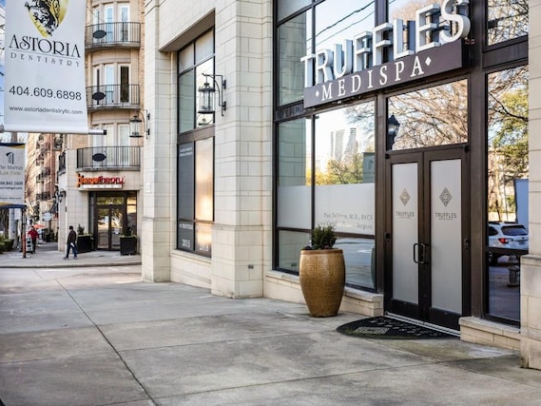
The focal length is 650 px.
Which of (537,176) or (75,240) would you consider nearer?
(537,176)

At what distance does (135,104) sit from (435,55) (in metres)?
29.8

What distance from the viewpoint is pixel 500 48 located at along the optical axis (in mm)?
8023

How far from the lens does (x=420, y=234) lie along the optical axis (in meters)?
9.37

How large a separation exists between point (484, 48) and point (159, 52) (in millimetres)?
11932

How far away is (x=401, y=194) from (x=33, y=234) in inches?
1263

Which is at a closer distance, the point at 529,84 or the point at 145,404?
the point at 145,404

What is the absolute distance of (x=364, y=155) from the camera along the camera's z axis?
35.3ft

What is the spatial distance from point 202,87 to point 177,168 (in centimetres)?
305

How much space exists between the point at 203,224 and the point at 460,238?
28.2 feet

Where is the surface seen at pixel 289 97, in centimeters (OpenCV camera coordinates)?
(38, -213, 1307)

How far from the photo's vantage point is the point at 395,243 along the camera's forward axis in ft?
32.7

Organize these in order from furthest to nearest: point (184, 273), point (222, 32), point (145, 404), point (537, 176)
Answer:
point (184, 273), point (222, 32), point (537, 176), point (145, 404)

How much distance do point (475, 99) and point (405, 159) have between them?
1.62 metres

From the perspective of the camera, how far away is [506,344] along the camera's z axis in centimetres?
767

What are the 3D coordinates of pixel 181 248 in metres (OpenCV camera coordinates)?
(-2.48, 1.27, 17.97)

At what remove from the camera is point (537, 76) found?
6952 mm

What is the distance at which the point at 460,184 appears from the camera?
8.69 m

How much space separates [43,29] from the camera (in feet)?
19.5

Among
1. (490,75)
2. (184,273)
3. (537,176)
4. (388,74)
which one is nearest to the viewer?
(537,176)

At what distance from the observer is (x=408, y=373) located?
6754 mm

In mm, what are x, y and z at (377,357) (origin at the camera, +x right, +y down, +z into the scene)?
(1247, 1787, 7518)

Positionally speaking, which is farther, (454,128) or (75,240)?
(75,240)
